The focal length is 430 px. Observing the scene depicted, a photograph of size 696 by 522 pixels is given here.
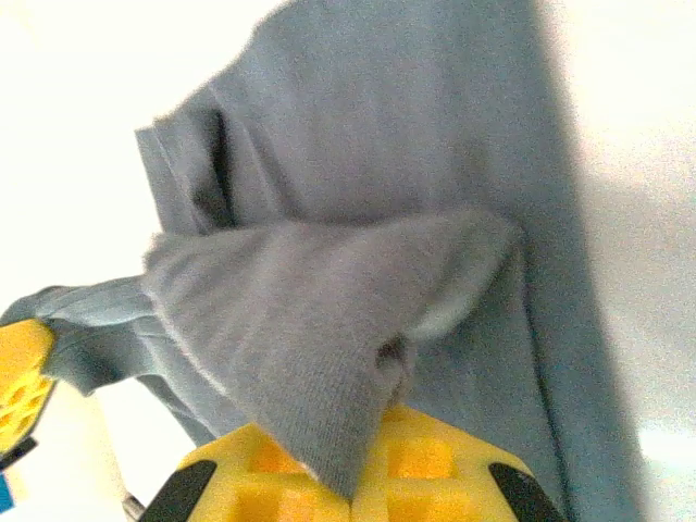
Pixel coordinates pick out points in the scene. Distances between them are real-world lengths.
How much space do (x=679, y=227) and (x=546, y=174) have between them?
0.108ft

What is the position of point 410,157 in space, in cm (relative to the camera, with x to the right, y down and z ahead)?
(2.2, -3.5, 14.6)

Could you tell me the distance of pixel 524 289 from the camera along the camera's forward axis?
128mm

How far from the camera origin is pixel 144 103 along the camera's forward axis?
28.6 cm

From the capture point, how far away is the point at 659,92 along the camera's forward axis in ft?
0.31

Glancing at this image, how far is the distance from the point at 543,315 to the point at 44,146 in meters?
0.52

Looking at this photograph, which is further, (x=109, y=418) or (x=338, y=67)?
(x=109, y=418)

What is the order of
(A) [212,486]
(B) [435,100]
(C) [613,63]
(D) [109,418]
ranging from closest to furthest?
1. (A) [212,486]
2. (C) [613,63]
3. (B) [435,100]
4. (D) [109,418]

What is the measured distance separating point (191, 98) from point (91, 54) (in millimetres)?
160

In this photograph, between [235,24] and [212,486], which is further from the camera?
[235,24]

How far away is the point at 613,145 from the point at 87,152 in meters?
0.43

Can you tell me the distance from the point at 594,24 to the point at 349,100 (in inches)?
3.24

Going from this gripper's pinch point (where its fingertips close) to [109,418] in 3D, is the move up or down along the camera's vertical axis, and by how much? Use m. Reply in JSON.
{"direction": "down", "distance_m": 0.203}

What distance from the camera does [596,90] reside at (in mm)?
103

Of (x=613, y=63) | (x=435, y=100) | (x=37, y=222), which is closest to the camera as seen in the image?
(x=613, y=63)

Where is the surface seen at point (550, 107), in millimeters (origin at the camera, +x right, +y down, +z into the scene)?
(54, -40, 112)

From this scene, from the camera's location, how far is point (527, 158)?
0.389ft

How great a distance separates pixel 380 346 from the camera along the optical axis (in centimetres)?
7.9

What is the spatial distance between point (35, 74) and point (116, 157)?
195 mm

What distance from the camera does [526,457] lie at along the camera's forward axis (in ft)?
0.45

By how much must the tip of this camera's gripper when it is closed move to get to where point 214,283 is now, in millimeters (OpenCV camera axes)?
(-40, -27, 31)

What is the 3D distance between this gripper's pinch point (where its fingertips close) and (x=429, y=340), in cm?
6.2

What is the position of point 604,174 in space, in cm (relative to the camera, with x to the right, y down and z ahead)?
(6.5, -2.2, 10.6)

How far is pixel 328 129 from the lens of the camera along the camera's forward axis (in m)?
0.17

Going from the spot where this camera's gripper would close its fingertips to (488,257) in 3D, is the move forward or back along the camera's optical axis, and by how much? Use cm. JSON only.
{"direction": "forward", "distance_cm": 2.4}

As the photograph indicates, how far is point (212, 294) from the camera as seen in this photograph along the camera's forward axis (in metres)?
0.12
